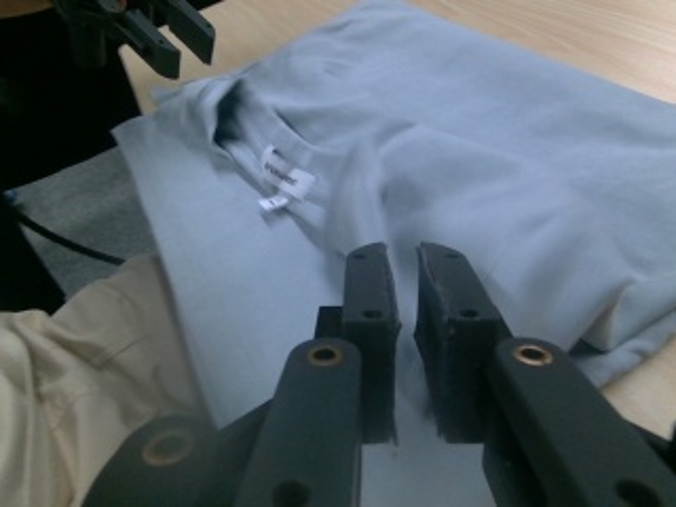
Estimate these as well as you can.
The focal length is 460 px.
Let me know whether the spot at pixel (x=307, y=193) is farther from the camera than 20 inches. No
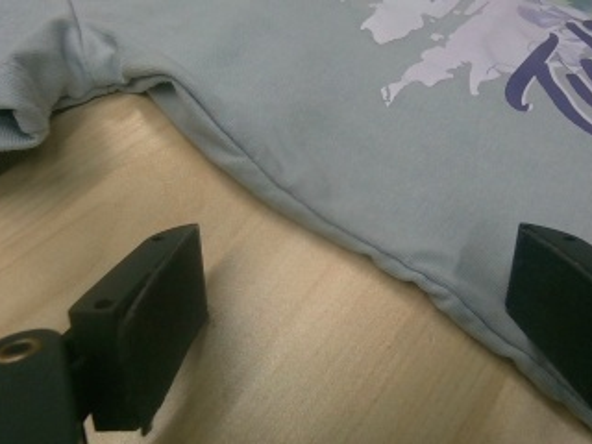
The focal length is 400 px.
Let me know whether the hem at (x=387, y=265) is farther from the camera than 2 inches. Yes
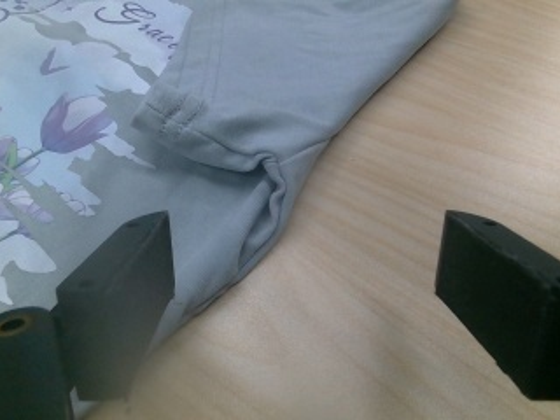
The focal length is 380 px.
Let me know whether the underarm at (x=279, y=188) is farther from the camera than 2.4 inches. Yes
